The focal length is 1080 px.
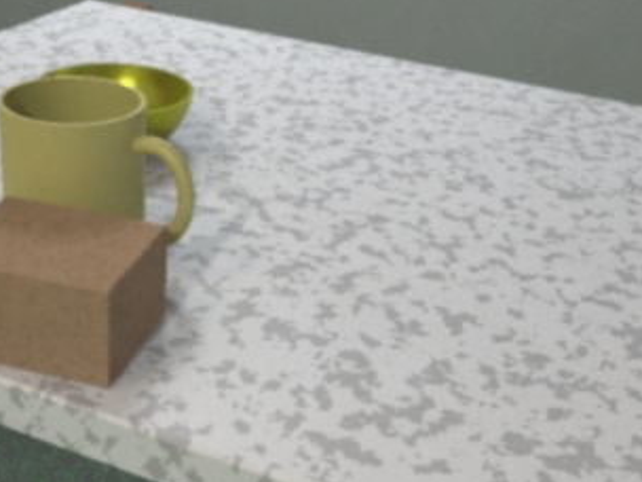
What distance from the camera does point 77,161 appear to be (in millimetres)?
582

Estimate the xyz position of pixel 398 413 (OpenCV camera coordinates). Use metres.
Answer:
(0.038, 0.085, 0.533)

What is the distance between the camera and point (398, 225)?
0.729 meters

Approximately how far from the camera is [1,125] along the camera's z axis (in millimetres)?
592

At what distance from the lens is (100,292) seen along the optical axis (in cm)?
50.5

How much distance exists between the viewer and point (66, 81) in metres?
0.642

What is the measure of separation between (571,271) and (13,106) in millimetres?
354

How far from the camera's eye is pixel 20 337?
0.527 meters

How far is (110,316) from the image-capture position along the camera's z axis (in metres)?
0.512

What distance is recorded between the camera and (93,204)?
596 mm

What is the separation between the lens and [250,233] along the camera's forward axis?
0.698 metres

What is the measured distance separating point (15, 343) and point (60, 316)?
0.107 ft

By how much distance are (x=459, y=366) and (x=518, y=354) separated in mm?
38

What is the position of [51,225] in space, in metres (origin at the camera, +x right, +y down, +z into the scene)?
(-0.141, -0.008, 0.561)

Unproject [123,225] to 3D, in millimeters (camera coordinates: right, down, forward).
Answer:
(-104, -8, 568)
